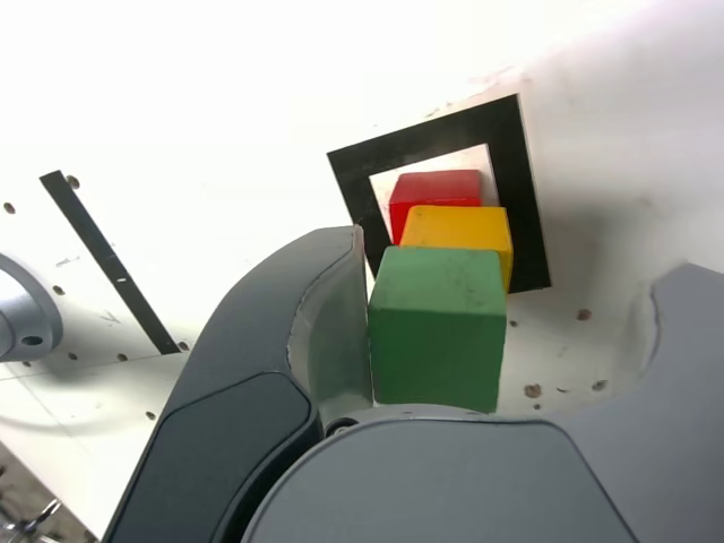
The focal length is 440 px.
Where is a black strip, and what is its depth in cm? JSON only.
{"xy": [59, 189], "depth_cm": 28.4}
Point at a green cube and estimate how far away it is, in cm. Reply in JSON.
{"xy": [436, 325], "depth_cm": 11.9}
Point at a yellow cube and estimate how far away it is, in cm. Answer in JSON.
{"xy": [448, 226], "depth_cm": 17.5}
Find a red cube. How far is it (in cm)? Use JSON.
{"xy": [454, 187], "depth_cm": 20.4}
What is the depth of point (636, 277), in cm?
23.2
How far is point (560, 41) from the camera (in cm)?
18.7
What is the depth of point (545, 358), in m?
0.270
